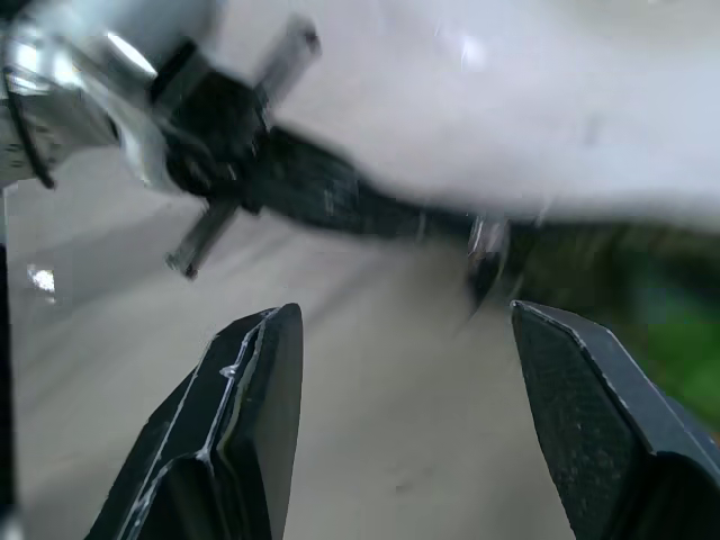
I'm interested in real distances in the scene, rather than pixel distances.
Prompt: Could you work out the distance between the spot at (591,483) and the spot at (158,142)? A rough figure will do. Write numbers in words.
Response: twenty centimetres

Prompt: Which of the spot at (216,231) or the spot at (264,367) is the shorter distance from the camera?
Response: the spot at (264,367)

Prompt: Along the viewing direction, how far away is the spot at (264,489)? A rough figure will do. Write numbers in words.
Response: six centimetres

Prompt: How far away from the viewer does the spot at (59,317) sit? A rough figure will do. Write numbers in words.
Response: thirty-one centimetres

